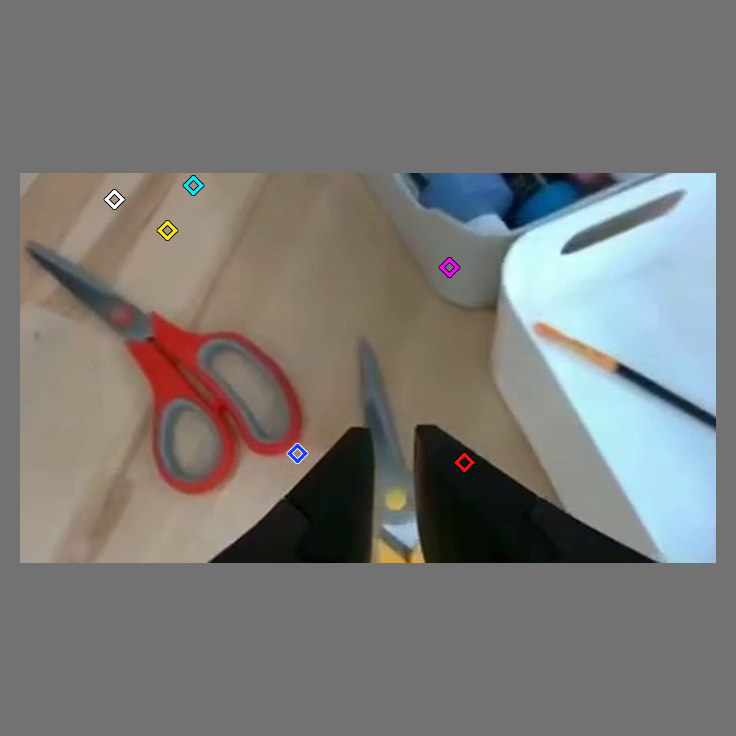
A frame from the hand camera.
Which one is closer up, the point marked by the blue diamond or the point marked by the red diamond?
The point marked by the red diamond.
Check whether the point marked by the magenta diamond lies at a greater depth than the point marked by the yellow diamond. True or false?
False.
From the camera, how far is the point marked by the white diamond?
0.326 metres.
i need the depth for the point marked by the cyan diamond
0.328 metres.
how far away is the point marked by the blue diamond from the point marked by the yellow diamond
0.153 metres.
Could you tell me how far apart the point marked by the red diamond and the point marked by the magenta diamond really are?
0.182 metres.
